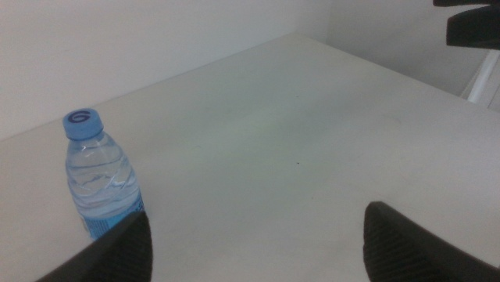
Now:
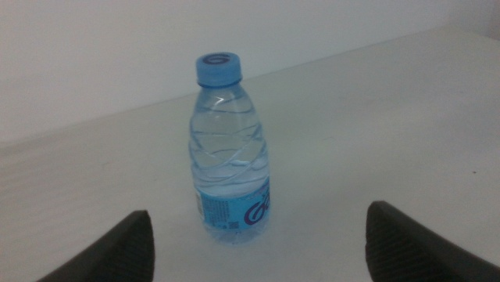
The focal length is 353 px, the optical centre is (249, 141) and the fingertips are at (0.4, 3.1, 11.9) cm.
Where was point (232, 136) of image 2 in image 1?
[103, 166]
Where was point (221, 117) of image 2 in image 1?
[90, 155]
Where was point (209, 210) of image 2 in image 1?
[93, 228]
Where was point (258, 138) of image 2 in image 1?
[126, 163]
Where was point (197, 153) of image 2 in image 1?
[74, 187]
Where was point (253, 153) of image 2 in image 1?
[126, 174]
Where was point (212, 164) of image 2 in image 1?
[88, 193]
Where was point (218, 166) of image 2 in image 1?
[94, 194]
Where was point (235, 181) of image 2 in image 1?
[115, 199]
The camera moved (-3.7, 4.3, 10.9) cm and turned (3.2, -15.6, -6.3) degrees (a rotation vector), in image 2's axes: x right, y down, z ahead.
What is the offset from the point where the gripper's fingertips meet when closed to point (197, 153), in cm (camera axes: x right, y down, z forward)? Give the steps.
Same point in image 1: (74, 187)
Lens distortion: small
Corrected for the turn = (74, 187) rotated by (-3.2, 15.6, 6.3) degrees = (176, 189)
Disparity in y = 189 - 153 = 36 px
Pixels from centre = 189 - 141 = 48 px
Depth = (focal length * move down - pixels from centre * move ahead) / disparity = (353 * 4.3 - 48 * 10.9) / 36 = (1517.9 - 523.2) / 36 = 994.7 / 36 = 27.6 cm
Right of the camera = (x - centre x) * depth / focal length = (197 - 249) * 27.6 / 353 = -4.1 cm
Down from the camera = (y - centre y) * depth / focal length = (153 - 141) * 27.6 / 353 = 0.9 cm
Offset = (right, down, depth) - fingertips = (-4.1, 0.9, 27.6) - (0.4, 3.1, 11.9) = (-4.5, -2.2, 15.7) cm
Between the fingers? no
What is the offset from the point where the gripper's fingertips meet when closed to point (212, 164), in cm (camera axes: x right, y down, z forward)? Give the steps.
Same point in image 1: (88, 193)
Lens distortion: small
Corrected for the turn = (88, 193) rotated by (-3.2, 15.6, 6.3) degrees = (187, 197)
Disparity in y = 197 - 164 = 33 px
Pixels from centre = 197 - 141 = 56 px
Depth = (focal length * move down - pixels from centre * move ahead) / disparity = (353 * 4.3 - 56 * 10.9) / 33 = (1517.9 - 610.4) / 33 = 907.5 / 33 = 27.5 cm
Right of the camera = (x - centre x) * depth / focal length = (212 - 249) * 27.5 / 353 = -2.9 cm
Down from the camera = (y - centre y) * depth / focal length = (164 - 141) * 27.5 / 353 = 1.8 cm
Offset = (right, down, depth) - fingertips = (-2.9, 1.8, 27.5) - (0.4, 3.1, 11.9) = (-3.3, -1.3, 15.6) cm
Between the fingers? no
